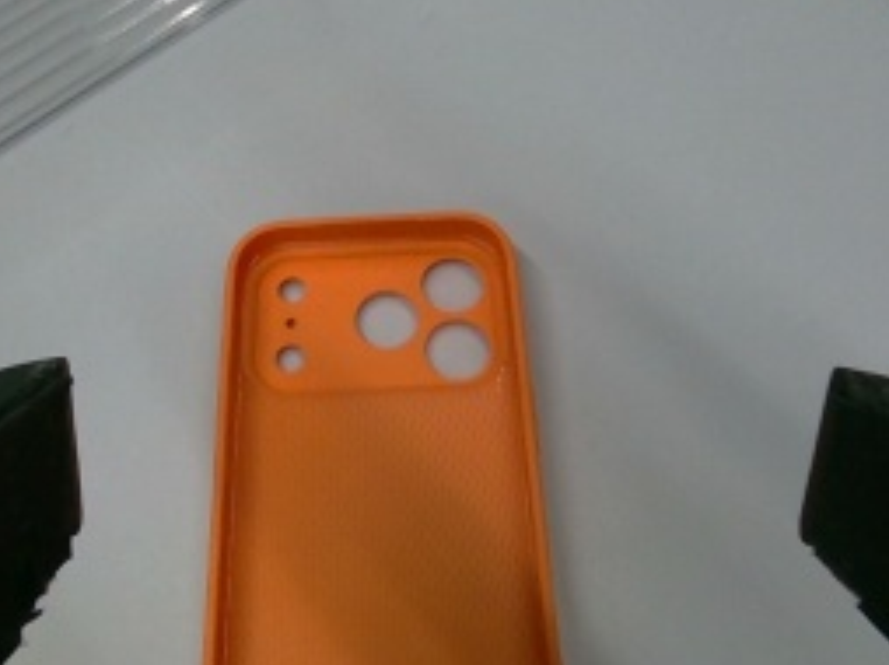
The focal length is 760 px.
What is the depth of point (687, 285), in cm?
20.8
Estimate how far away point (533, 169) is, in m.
0.229
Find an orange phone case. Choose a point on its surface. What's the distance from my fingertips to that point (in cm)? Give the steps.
Where the fingertips would meet: pixel (423, 373), depth ≈ 11.2 cm
Orange phone case: pixel (386, 488), depth ≈ 18.8 cm
Ahead = object depth − fingertip depth = 18.8 − 11.2 = 7.6 cm
Right of the fingertips ≈ -0.3 cm
Down from the fingertips ≈ 3.3 cm
Distance = √(ahead² + right² + down²) = √(7.6² + (-0.3)² + 3.3²) = 8.3 cm
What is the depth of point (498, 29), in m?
0.256
